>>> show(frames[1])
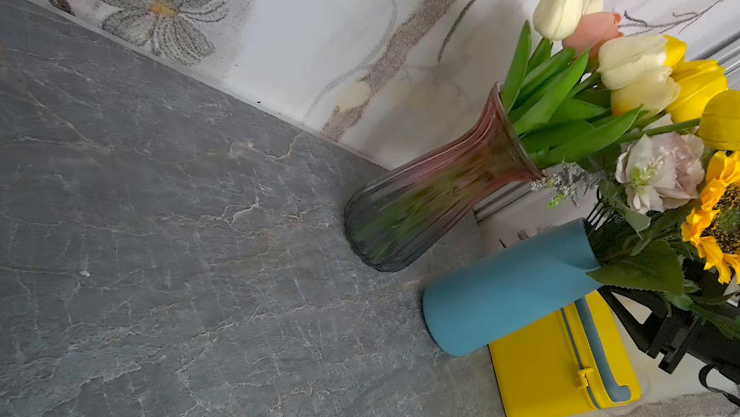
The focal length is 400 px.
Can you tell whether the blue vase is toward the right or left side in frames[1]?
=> right
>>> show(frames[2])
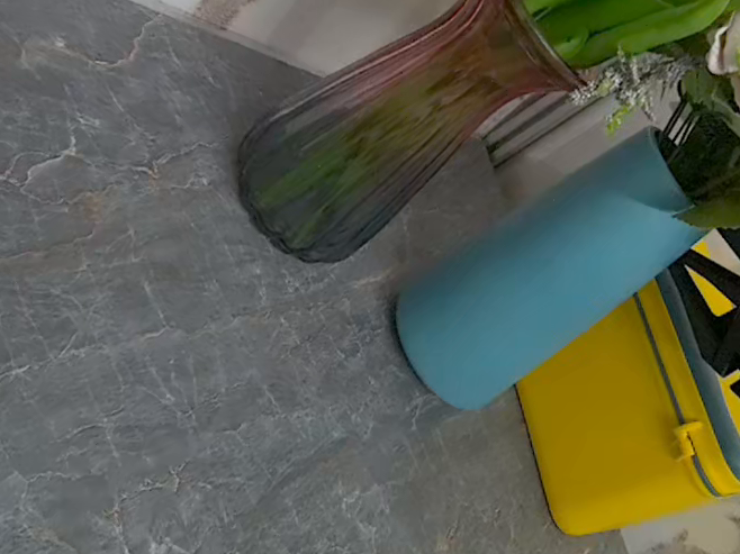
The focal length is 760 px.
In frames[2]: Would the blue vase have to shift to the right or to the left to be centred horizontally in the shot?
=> left
